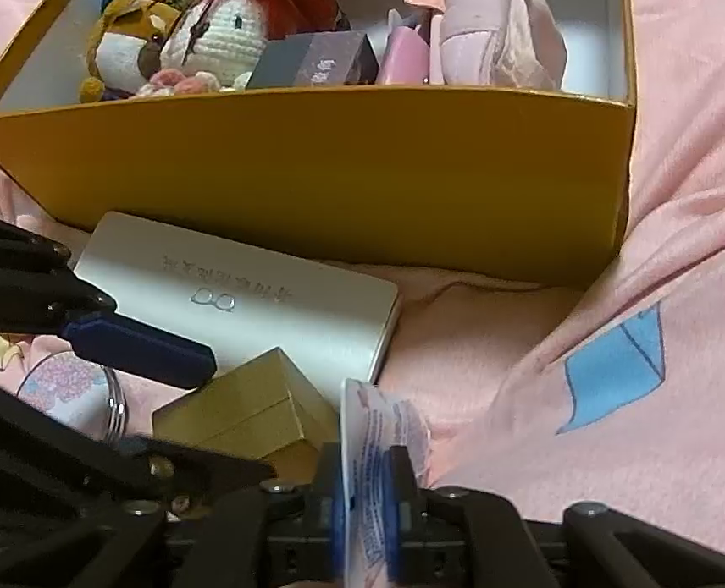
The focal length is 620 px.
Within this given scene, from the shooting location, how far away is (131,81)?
1.039 feet

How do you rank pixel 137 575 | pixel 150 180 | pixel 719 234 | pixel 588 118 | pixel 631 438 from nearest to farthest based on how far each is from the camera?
1. pixel 137 575
2. pixel 631 438
3. pixel 588 118
4. pixel 719 234
5. pixel 150 180

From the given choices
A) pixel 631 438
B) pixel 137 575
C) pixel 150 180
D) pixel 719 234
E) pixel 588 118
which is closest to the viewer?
pixel 137 575

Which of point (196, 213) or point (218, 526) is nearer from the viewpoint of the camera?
point (218, 526)

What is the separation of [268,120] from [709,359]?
15.9 cm

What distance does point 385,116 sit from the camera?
0.20m

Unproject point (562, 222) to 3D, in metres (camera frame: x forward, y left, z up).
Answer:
(0.225, -0.073, 0.026)

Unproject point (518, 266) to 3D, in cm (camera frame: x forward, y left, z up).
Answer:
(26.1, -6.5, 1.2)

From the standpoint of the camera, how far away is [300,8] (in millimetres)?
298

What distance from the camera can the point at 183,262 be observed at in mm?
285

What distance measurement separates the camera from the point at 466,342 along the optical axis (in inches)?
10.05

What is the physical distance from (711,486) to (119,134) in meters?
0.24

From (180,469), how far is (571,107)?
14.9 cm

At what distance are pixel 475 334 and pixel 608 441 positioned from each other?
11.2cm

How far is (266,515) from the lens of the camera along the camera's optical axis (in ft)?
0.29

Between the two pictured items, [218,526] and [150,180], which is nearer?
[218,526]

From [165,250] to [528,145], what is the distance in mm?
176

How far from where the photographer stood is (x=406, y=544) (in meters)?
0.09

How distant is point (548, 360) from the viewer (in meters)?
0.22

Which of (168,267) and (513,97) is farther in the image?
(168,267)

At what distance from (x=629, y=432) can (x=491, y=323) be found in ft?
0.37

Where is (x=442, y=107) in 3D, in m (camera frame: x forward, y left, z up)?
(0.188, -0.024, 0.057)

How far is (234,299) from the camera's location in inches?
10.78
